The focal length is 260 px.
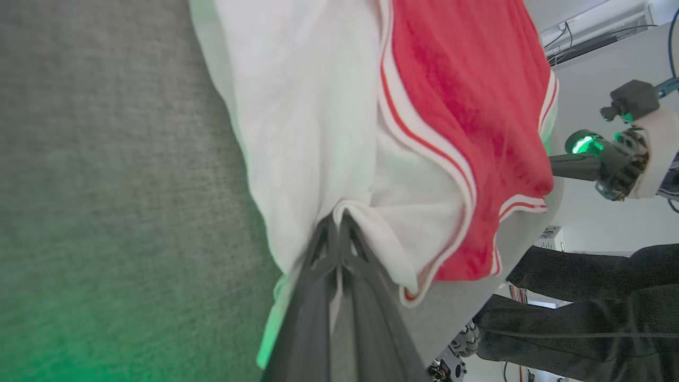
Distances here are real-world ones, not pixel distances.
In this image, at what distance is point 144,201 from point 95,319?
0.031 metres

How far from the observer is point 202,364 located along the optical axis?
0.249 feet

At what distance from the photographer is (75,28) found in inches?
2.32

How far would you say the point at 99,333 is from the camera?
6.2cm

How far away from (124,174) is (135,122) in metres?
0.014

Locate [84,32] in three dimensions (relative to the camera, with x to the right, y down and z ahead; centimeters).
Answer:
(-6.1, -3.6, 6.0)

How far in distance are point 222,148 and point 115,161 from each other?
25 mm

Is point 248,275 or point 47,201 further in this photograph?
point 248,275

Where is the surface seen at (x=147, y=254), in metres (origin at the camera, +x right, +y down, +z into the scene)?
(-0.050, 0.019, 0.068)

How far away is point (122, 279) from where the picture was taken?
0.064 metres

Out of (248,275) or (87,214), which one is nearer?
(87,214)

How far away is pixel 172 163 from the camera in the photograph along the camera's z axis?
7.0 cm

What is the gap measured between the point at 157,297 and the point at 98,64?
61mm

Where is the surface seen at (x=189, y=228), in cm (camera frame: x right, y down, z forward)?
(-4.1, 1.3, 7.3)

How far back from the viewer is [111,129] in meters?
0.063

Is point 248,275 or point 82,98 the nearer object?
point 82,98

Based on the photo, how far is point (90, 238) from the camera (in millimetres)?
61

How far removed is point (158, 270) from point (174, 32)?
6.5 centimetres

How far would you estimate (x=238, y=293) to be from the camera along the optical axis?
0.081 meters

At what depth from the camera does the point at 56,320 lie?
0.057 metres

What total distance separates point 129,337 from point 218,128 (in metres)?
0.060
